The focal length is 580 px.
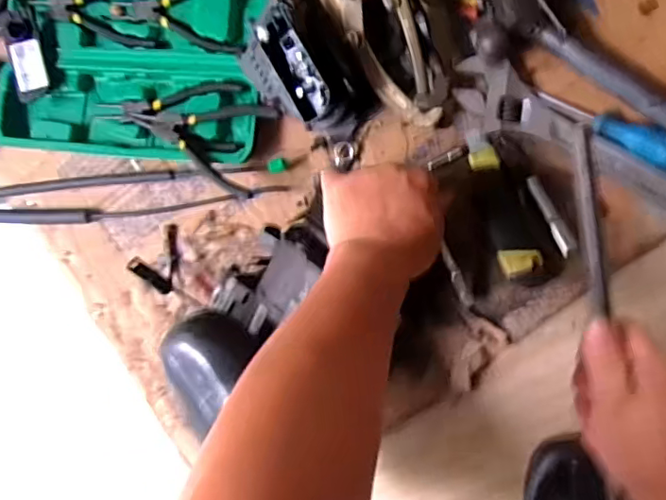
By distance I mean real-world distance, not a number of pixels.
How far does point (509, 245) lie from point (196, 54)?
0.380m

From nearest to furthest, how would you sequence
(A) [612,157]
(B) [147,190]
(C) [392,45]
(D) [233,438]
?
1. (D) [233,438]
2. (A) [612,157]
3. (C) [392,45]
4. (B) [147,190]

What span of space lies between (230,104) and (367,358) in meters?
0.367

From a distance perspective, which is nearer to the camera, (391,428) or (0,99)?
(391,428)

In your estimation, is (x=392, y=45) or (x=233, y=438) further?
(x=392, y=45)

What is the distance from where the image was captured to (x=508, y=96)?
0.545 meters

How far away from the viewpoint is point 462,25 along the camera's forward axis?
57.0 cm

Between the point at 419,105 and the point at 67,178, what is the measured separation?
395mm

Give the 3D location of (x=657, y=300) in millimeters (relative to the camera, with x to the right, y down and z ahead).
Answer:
(315, 49, 551)

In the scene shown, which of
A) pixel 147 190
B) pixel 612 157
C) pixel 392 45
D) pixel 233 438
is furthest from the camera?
pixel 147 190

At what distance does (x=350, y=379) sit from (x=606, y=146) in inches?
14.49

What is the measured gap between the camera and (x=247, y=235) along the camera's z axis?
61.7 cm

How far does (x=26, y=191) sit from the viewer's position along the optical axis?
67.4cm

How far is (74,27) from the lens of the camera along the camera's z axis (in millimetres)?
639

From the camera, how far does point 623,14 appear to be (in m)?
0.535

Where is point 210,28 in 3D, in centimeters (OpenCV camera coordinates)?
(-12.9, -23.2, 60.1)

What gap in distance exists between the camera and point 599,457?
0.350 m

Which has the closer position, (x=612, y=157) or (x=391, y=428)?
(x=612, y=157)

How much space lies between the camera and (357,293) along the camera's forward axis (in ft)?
1.120

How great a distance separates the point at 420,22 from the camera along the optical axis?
55.4 centimetres

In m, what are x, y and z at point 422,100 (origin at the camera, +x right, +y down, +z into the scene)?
(0.086, -0.144, 0.547)

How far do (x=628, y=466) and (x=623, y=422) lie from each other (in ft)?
0.080

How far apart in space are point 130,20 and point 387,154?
31.7cm
